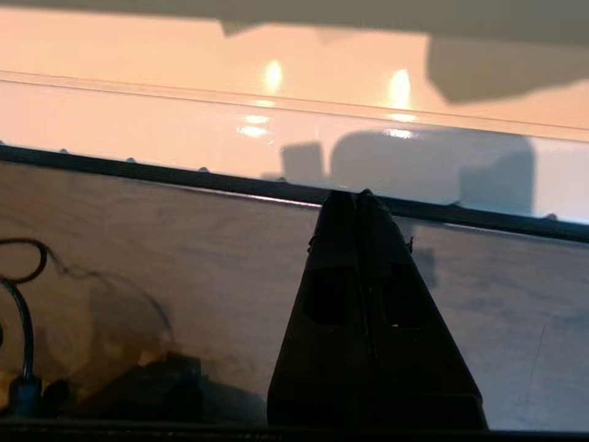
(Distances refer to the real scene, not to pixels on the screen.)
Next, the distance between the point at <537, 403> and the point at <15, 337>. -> 787mm.
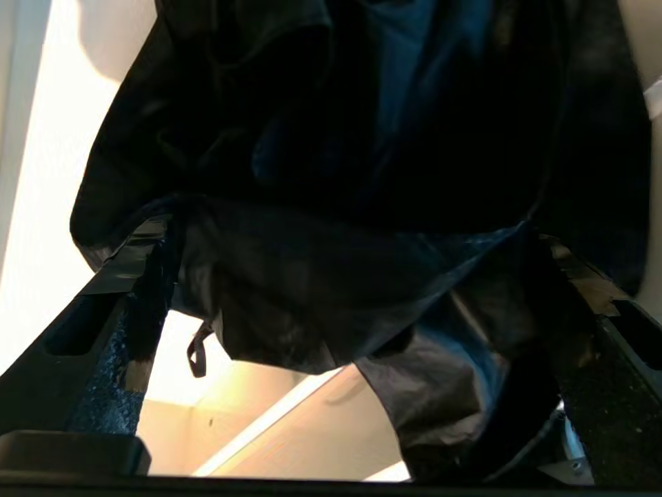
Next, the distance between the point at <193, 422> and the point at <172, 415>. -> 20mm.
